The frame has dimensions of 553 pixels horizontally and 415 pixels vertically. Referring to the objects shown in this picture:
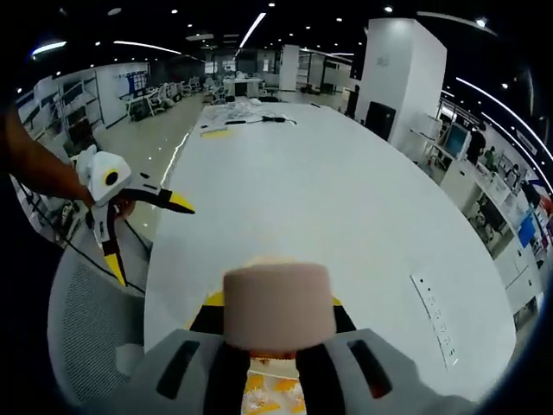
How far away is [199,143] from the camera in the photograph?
0.736 meters

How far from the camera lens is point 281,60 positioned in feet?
15.012

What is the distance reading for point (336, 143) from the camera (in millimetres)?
819

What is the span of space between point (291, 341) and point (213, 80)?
6711 millimetres

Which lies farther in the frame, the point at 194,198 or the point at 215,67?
the point at 215,67

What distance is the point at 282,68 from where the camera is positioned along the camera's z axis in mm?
4785

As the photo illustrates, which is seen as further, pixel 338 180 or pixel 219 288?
pixel 338 180

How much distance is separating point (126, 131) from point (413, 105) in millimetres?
6423

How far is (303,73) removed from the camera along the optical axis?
16.892ft

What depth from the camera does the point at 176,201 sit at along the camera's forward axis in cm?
27.2

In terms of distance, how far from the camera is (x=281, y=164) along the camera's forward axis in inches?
24.56

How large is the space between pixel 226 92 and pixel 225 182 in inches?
208.17

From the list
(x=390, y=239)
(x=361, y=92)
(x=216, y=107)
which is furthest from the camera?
(x=361, y=92)

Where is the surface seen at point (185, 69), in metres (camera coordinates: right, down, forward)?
(-3.258, -5.126, 4.603)

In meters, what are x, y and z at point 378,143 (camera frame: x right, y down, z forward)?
(0.636, -0.410, 0.939)

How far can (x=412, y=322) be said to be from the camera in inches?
9.60

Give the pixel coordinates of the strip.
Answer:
(435,311)

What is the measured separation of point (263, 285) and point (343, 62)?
24.666ft

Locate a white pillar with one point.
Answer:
(406,78)
